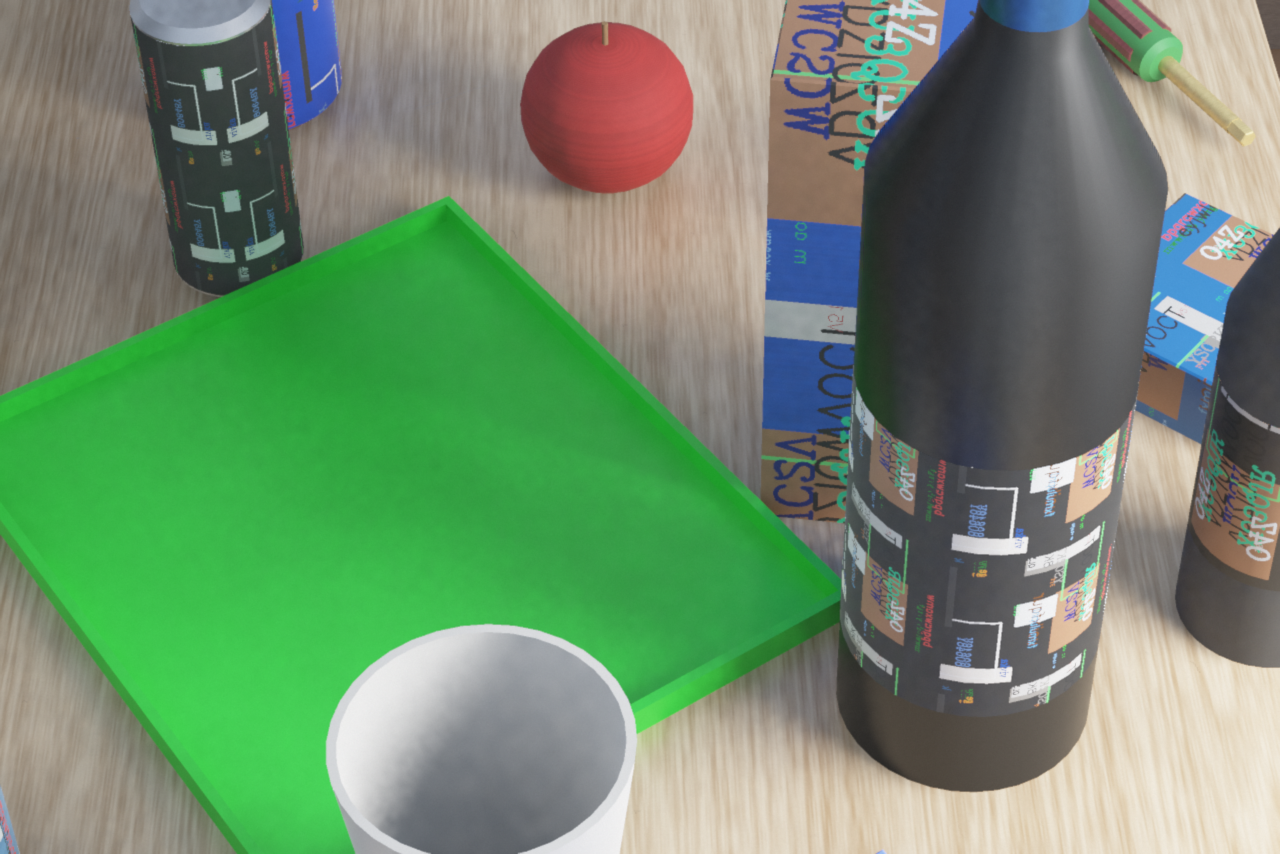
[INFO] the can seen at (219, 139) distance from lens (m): 1.068
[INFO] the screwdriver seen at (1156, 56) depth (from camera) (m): 1.205
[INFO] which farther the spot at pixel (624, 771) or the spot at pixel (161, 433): spot at pixel (161, 433)
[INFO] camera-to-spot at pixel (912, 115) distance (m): 0.797
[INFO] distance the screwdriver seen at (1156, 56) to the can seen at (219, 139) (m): 0.409
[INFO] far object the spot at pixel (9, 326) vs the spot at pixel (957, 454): spot at pixel (9, 326)
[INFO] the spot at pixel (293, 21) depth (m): 1.163
